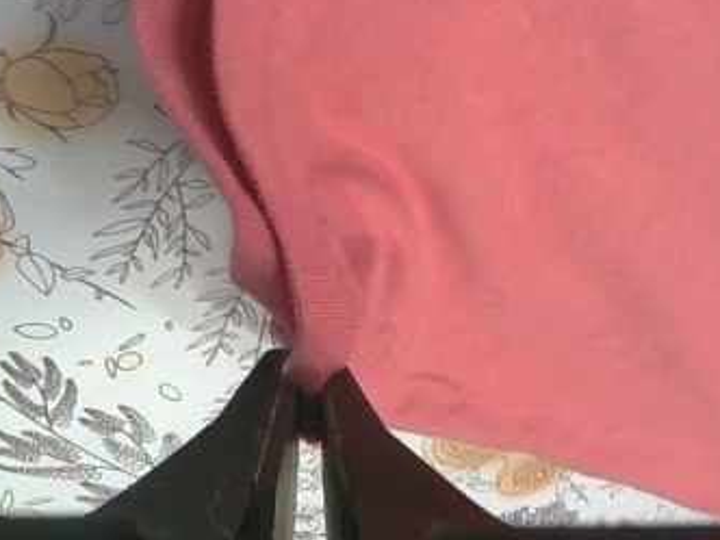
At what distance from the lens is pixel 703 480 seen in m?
0.34

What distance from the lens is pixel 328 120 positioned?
161mm

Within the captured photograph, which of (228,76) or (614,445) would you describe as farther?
(614,445)

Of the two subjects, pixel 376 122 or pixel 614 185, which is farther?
pixel 614 185

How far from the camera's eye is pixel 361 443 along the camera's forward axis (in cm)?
10.2

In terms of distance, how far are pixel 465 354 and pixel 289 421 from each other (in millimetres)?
108

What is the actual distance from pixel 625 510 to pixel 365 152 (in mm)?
236

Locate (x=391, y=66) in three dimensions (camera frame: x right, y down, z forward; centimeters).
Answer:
(0.6, -3.8, 15.8)

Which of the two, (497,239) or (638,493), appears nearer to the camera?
(497,239)

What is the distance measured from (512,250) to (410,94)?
0.181 ft

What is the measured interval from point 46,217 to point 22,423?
64mm

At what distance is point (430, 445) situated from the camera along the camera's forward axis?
26.1 centimetres

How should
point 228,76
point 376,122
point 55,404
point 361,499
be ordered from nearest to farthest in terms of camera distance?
1. point 361,499
2. point 228,76
3. point 376,122
4. point 55,404

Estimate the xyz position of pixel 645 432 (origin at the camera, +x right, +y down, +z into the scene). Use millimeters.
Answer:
(96, 55, 294)

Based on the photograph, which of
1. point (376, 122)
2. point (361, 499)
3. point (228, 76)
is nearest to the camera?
point (361, 499)

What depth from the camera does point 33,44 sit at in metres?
0.14

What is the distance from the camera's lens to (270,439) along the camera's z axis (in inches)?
4.16

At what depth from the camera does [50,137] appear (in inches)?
5.82

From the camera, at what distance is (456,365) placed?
0.760 ft

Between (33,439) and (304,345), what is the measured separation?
0.09 meters

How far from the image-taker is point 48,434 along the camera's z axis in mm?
204

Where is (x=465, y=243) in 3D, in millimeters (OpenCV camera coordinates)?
(24, -6, 196)

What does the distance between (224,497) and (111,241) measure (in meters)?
0.10
